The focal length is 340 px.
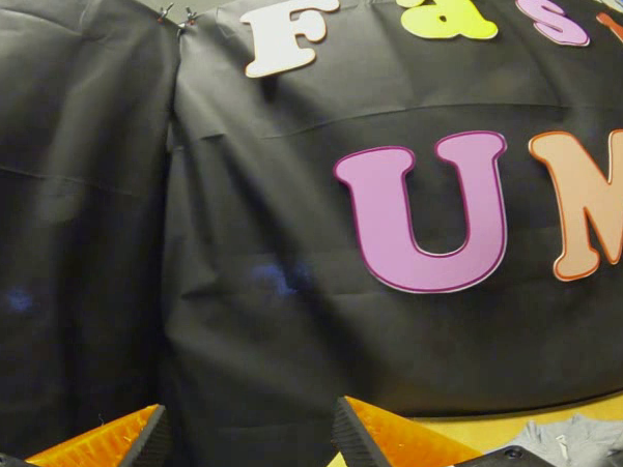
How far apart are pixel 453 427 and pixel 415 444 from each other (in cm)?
61.6

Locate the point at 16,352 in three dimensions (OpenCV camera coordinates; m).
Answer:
(-0.371, 0.171, 0.271)

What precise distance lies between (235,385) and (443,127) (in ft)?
2.40

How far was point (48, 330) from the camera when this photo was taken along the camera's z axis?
0.33 meters

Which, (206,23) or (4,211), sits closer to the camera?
(4,211)

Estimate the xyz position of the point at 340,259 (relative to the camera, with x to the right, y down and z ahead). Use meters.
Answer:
(0.057, 0.056, 0.644)

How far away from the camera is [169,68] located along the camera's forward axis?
0.72m

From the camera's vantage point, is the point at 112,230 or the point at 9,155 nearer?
the point at 9,155

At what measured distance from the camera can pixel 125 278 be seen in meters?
0.51

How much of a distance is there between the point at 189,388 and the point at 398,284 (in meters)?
0.51

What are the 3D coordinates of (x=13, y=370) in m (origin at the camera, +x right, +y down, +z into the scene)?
(-0.372, 0.197, 0.260)

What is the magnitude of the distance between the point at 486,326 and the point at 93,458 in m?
0.64

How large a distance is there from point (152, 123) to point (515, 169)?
0.75 metres

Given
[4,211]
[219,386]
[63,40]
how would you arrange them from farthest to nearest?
[219,386] → [63,40] → [4,211]

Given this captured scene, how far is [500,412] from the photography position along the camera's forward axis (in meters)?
0.53

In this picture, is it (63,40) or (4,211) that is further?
(63,40)

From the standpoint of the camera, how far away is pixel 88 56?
17.88 inches

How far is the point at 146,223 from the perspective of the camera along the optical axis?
58.6cm

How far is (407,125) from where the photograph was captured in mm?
609

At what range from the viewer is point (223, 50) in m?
0.76

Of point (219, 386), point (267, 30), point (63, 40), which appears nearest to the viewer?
point (63, 40)

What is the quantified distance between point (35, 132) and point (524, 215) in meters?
0.83

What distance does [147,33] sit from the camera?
0.64 metres
